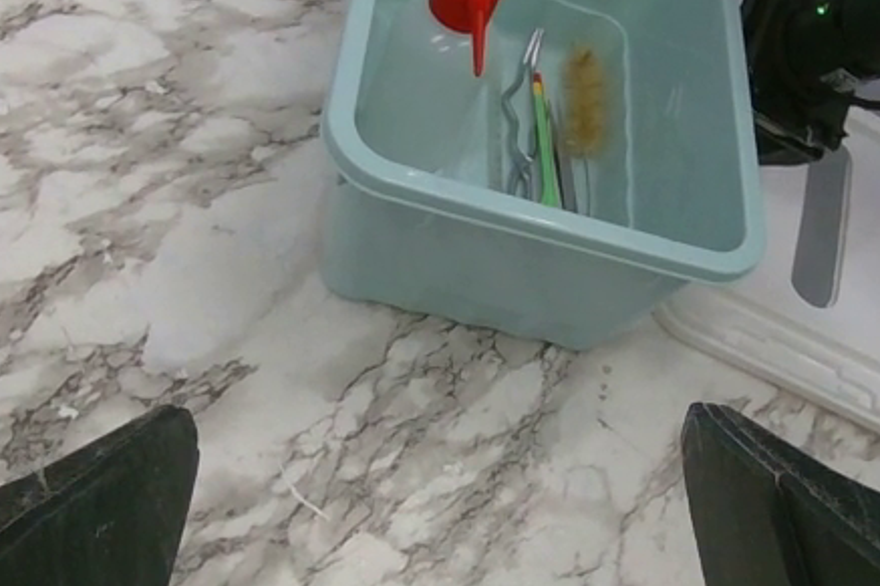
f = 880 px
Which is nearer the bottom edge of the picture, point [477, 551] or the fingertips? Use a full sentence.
Point [477, 551] is closer to the bottom edge than the fingertips.

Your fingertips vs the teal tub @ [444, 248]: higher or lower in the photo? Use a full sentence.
The fingertips are lower in the photo.

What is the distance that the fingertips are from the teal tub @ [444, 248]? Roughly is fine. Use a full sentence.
The distance separating the teal tub from the fingertips is 27 cm.

